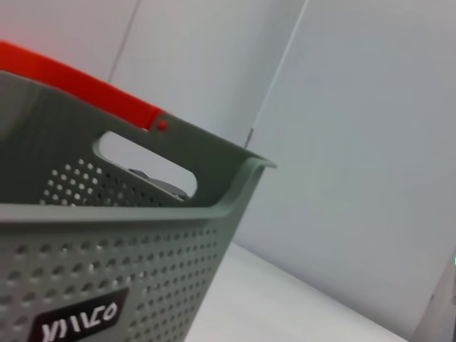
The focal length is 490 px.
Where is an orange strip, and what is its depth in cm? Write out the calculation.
Pixel: (27, 64)
Edge pixels: (73, 95), (82, 72)
Apparent span = √((82 − 73)² + (95 − 72)²) = 25 px
True span ≈ 2.3 cm
Depth = focal length × true span / apparent span = 490 × 2.3 / 25 = 45.1 cm
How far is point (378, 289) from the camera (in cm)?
83.2
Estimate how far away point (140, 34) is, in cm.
55.1
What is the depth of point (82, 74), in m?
0.448
